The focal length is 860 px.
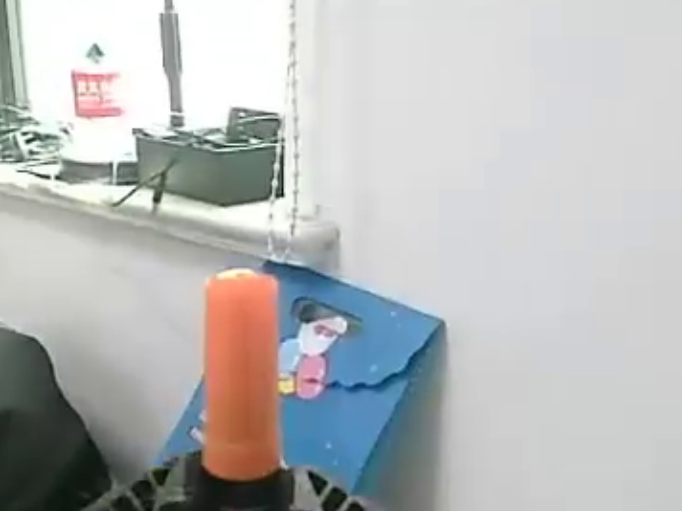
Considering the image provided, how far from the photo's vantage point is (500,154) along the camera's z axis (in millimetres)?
617

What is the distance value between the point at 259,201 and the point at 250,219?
73 mm

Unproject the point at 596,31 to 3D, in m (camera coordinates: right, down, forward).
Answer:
(0.157, -0.137, 0.552)

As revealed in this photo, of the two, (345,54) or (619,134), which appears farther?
(345,54)

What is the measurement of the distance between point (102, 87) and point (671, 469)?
3.290 ft

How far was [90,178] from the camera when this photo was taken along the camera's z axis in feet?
3.71

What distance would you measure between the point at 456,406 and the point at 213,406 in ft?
1.90

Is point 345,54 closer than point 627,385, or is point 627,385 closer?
point 627,385

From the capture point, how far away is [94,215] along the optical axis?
1.07 meters

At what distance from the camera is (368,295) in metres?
0.72

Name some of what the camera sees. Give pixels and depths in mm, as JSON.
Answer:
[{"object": "orange-capped marker", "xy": [242, 379], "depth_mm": 118}, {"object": "blue folder", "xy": [343, 358], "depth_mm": 704}]

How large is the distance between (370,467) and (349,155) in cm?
25.8

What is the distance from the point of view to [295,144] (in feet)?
2.54

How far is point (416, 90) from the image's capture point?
0.66 metres

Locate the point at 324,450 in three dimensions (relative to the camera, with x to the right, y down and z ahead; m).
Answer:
(-0.013, 0.155, 0.675)

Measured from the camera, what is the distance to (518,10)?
0.59m

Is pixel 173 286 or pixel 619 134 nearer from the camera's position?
pixel 619 134

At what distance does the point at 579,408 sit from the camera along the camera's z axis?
0.60 metres
